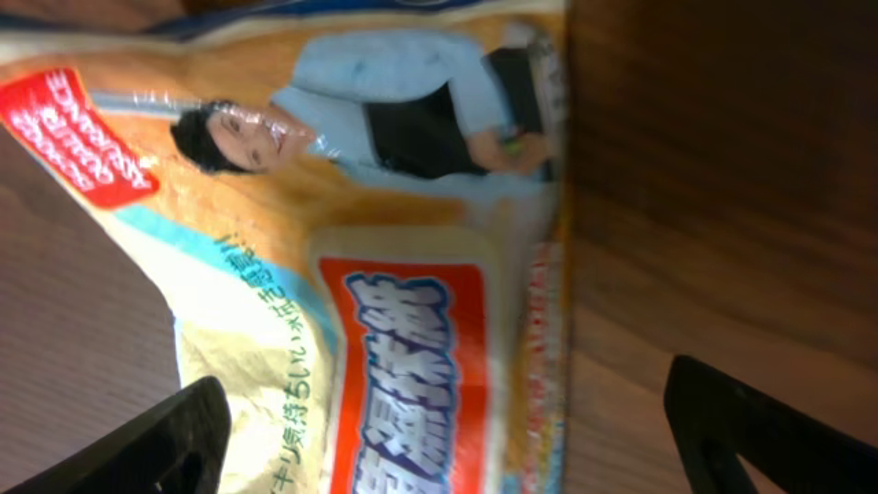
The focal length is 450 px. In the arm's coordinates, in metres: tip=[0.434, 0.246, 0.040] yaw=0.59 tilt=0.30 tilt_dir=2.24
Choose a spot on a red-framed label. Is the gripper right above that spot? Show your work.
Red-framed label: at (50, 117)
Spot straight below the gripper: (439, 336)
Offset right in the picture: about -0.111 m
Offset up in the picture: about 0.067 m
Picture right, in the arm's axes = (cos(yaw), sin(yaw)) = (cos(0.59), sin(0.59)) = (0.831, 0.556)
Picture up, in the arm's axes = (-sin(yaw), cos(yaw)) = (-0.556, 0.831)
Move = offset right * picture right + offset up * picture up = -0.111 * (0.831, 0.556) + 0.067 * (-0.556, 0.831) = (-0.129, -0.006) m
Target = tip + move = (0.434, 0.246) + (-0.129, -0.006) = (0.305, 0.240) m
Distance to move = sqrt((-0.129)^2 + (-0.006)^2) = 0.129 m
Lined up (within 0.02 m)? 0.129 >= 0.02, so no
